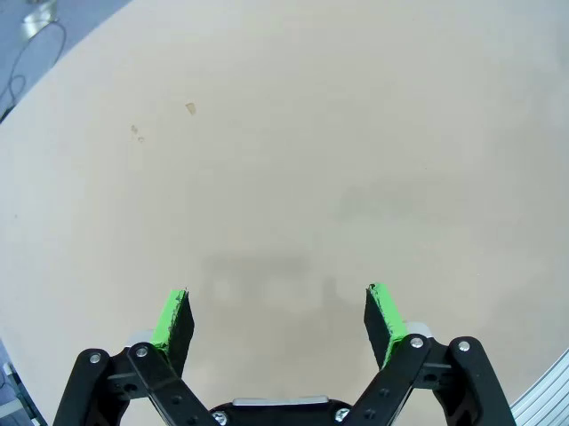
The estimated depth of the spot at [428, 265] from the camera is 9.4 inches.
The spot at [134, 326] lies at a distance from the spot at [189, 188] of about 5.3 inches.
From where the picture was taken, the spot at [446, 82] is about 9.8 inches away.
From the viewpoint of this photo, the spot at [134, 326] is 10.1 inches away.
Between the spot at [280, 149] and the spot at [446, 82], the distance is 6.5 inches.
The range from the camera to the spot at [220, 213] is 10.2 inches.
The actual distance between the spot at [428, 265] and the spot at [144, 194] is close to 9.7 inches.
